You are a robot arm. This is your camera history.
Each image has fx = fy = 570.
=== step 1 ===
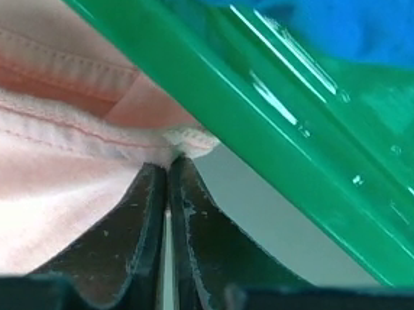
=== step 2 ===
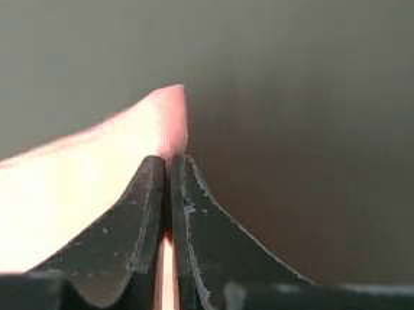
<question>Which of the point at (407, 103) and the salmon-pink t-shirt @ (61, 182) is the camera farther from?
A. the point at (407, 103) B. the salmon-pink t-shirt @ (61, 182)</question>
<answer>B.</answer>
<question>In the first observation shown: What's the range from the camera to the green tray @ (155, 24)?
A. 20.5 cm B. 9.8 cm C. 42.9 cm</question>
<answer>B.</answer>
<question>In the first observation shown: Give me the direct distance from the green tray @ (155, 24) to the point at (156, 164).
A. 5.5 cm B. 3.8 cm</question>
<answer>A.</answer>
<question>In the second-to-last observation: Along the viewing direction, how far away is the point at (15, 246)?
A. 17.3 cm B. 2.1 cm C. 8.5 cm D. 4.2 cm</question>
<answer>A.</answer>
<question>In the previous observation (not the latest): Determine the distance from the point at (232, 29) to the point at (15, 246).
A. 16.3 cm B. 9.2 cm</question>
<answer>B.</answer>
